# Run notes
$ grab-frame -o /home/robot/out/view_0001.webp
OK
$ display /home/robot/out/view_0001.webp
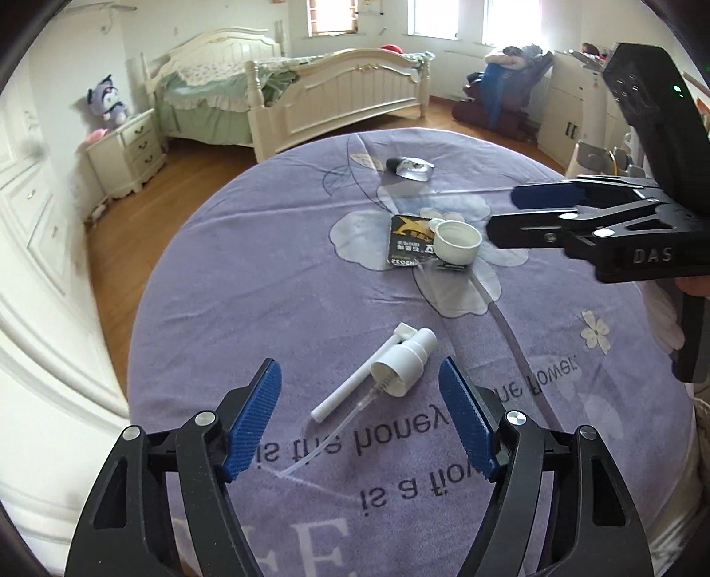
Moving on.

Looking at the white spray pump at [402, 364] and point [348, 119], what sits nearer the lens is the white spray pump at [402, 364].
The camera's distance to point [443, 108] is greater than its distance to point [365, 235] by 2255 mm.
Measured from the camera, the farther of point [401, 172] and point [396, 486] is point [401, 172].
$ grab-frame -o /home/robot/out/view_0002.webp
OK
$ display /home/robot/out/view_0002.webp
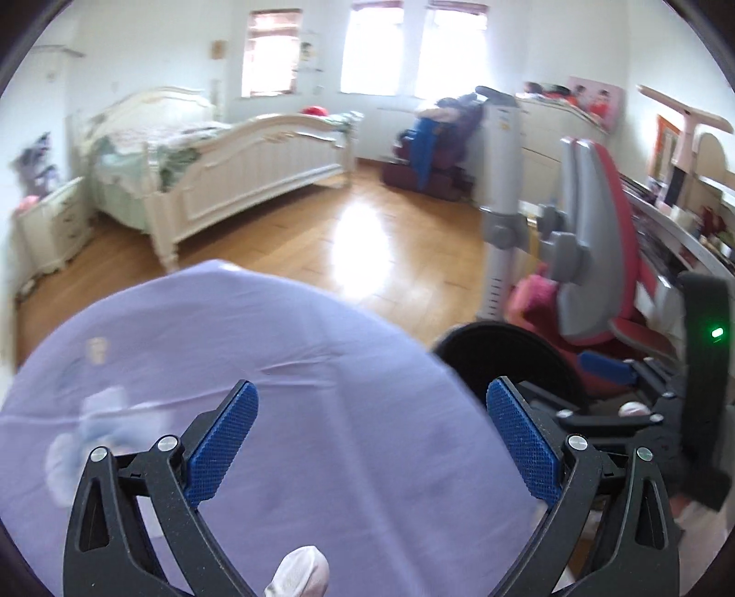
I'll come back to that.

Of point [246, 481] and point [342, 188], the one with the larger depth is point [342, 188].
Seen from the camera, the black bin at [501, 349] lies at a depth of 443 mm.
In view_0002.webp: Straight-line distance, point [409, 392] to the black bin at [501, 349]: 312 mm.
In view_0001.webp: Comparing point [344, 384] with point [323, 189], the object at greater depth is point [323, 189].
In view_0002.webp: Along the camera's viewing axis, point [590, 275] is 376 mm out.
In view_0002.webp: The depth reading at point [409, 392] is 200 mm.
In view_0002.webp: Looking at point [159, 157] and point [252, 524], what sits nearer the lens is point [252, 524].
